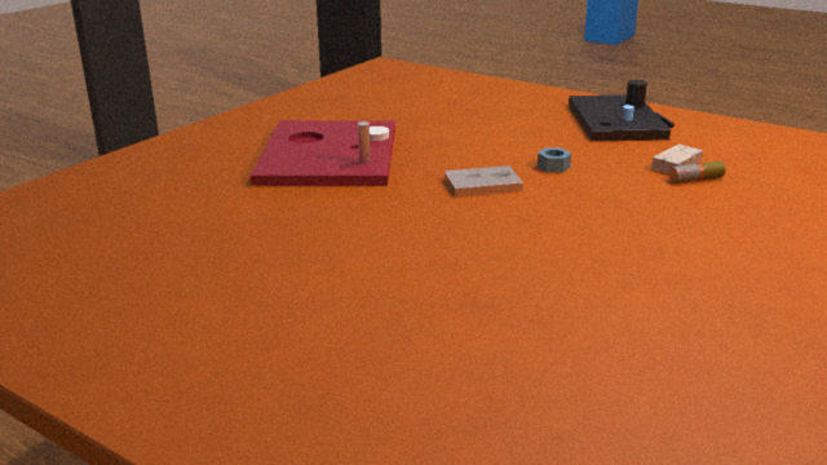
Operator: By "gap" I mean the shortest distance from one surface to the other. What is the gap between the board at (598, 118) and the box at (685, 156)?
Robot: About 6.5 centimeters.
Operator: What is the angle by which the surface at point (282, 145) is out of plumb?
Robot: About 89 deg.
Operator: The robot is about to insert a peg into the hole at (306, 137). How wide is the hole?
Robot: About 5.0 centimeters.
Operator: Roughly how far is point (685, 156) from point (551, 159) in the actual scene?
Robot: About 17.8 centimeters.
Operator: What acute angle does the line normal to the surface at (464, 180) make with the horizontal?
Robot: About 86 deg.
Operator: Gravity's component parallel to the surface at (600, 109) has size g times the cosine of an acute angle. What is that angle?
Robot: About 90 deg.
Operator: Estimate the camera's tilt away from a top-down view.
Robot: About 64 deg.
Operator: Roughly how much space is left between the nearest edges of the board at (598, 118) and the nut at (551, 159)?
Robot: About 9.9 centimeters.
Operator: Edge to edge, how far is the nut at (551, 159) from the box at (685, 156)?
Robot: About 10.6 centimeters.
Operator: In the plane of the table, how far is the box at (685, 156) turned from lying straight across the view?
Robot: About 46 deg.
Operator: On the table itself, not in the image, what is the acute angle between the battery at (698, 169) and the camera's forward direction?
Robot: About 74 deg.
